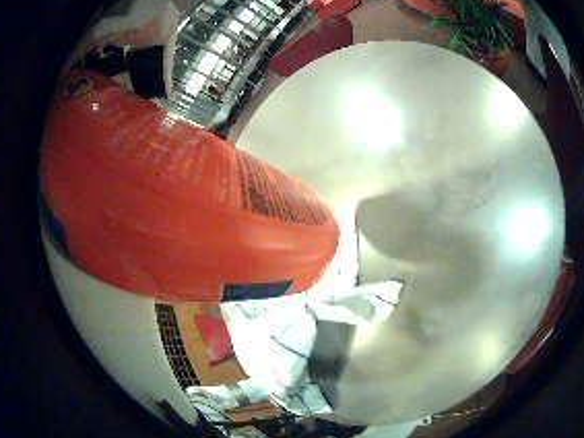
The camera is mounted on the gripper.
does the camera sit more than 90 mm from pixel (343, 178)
yes
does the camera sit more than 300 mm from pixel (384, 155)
no
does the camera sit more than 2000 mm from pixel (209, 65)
yes
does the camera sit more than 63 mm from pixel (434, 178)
yes
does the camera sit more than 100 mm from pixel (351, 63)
yes
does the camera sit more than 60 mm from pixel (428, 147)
yes
